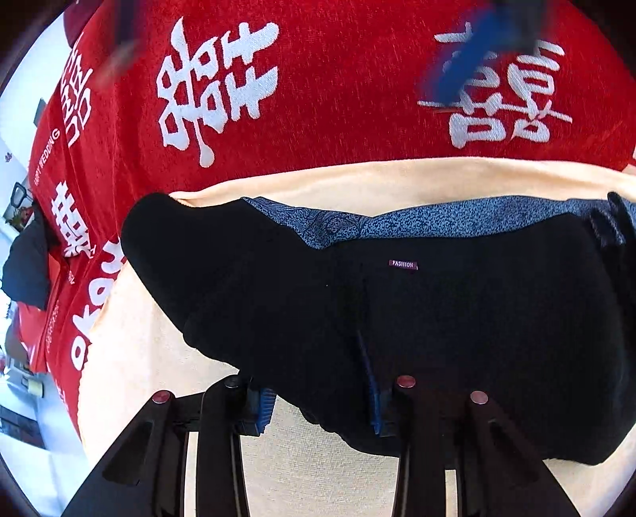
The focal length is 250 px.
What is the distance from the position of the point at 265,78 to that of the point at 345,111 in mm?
92

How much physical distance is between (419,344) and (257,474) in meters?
0.162

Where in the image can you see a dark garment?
[28,270]

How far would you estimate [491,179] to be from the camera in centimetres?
19.3

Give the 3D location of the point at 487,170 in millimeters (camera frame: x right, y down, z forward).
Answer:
(170, -103, 193)

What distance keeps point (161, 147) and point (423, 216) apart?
0.342 m

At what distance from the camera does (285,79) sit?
19.1cm

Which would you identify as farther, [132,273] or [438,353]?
[132,273]

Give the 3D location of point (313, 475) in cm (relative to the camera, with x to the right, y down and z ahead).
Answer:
(-0.5, 15.0, 13.4)

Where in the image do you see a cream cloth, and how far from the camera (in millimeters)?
(130, 358), 232 millimeters

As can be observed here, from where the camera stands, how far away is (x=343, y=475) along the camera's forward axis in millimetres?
131

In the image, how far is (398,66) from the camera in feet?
0.539

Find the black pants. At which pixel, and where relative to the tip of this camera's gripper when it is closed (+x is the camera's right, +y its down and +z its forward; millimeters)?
(397, 310), offset (54, -8, 34)

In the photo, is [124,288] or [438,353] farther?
[124,288]

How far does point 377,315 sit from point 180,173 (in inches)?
12.50

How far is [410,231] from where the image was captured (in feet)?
0.601

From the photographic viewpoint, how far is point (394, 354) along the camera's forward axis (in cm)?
14.9

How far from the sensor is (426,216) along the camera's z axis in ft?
0.595

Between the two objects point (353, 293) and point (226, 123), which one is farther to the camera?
point (226, 123)

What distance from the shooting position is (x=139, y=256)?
0.083m
